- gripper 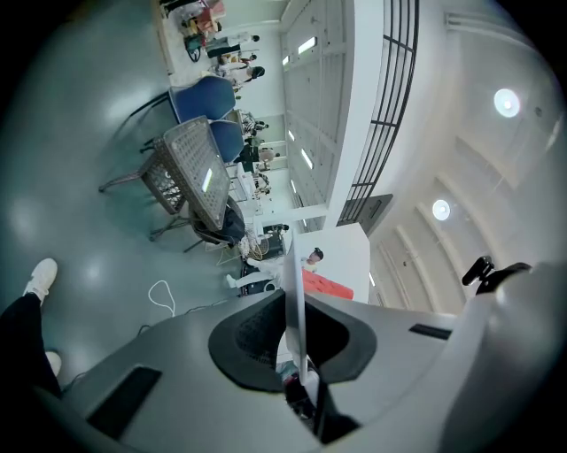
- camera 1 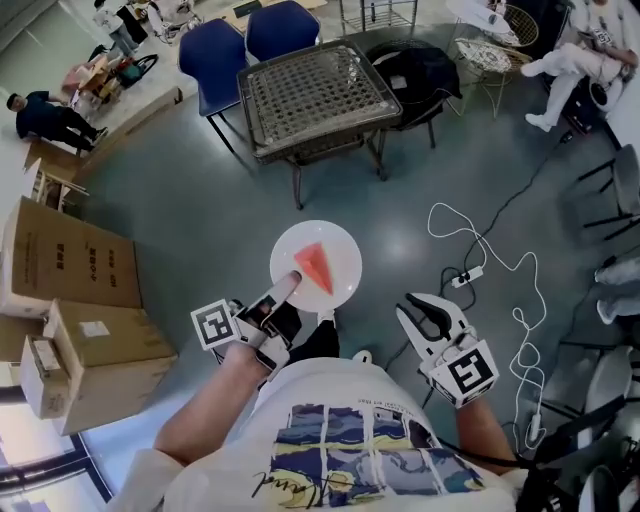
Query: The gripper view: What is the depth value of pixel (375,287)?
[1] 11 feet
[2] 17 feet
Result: 2
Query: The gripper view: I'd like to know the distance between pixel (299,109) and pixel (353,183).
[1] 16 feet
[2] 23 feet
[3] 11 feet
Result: 3
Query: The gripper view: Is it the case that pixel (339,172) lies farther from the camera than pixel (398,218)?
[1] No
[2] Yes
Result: 1
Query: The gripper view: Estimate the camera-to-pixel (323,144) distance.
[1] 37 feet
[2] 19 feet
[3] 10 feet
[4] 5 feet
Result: 3
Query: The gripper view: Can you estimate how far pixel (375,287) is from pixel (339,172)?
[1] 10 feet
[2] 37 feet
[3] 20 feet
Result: 3
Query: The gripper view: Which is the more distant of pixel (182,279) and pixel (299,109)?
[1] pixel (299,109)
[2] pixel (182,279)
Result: 1
